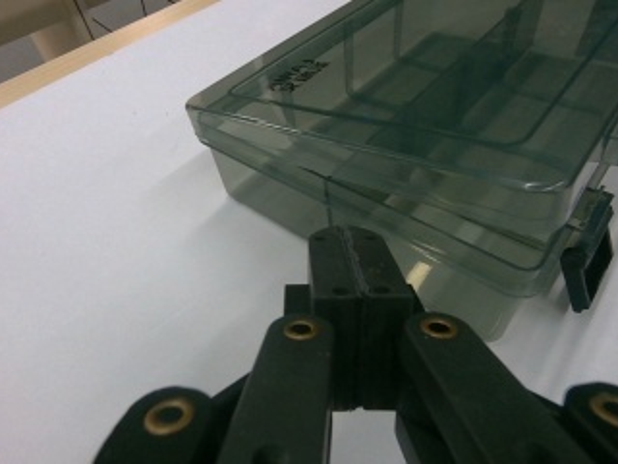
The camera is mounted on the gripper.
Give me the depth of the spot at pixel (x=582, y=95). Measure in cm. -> 22
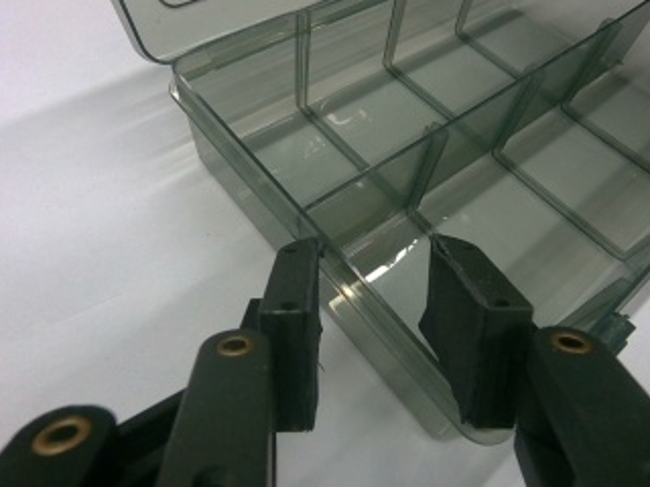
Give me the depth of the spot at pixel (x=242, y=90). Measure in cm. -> 16
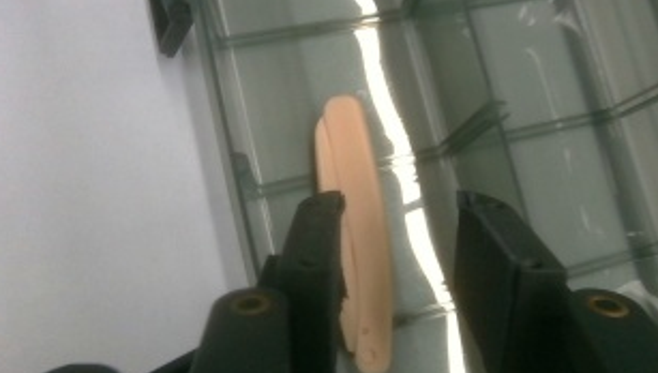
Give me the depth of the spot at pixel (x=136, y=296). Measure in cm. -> 14
